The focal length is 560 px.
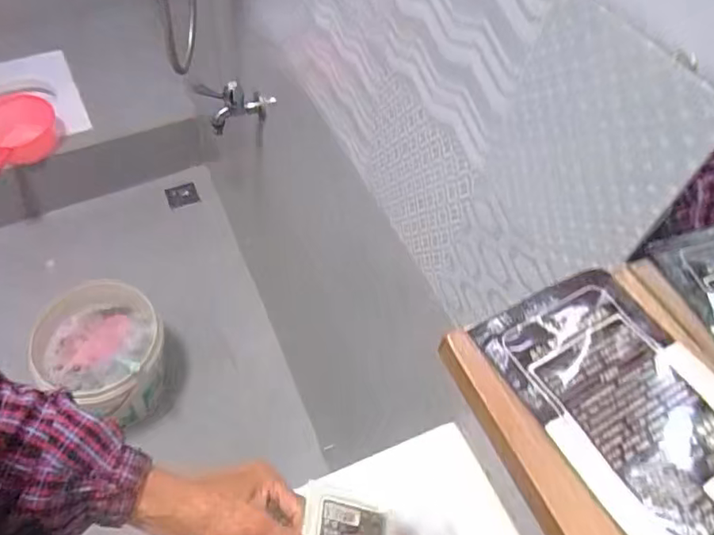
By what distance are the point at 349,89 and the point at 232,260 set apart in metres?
1.214

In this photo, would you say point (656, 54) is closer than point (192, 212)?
Yes

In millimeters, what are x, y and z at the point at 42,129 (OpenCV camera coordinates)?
(-862, -379, 1427)

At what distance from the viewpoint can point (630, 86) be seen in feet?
0.890

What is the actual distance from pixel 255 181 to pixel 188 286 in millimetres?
382

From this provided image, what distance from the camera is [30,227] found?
1666 mm

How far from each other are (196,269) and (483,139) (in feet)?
4.716

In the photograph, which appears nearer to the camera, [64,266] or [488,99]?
[488,99]

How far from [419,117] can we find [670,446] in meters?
0.296

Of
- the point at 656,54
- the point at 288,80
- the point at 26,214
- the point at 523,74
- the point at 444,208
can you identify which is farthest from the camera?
the point at 26,214

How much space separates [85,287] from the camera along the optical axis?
124.2cm

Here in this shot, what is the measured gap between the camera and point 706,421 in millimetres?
244

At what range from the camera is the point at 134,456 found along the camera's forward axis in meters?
0.410

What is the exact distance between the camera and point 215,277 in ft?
5.563

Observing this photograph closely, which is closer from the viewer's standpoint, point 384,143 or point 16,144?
point 384,143

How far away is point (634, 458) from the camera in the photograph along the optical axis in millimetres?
235

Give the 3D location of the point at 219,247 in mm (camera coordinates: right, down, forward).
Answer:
(-429, -66, 1697)

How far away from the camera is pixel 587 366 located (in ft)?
0.826

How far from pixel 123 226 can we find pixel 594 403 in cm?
167.8

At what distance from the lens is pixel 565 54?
0.298 meters

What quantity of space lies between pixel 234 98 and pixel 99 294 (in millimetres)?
641

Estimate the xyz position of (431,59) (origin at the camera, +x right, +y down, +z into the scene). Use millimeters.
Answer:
(56, -159, 415)

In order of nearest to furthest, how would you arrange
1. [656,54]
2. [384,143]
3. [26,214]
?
1. [656,54]
2. [384,143]
3. [26,214]
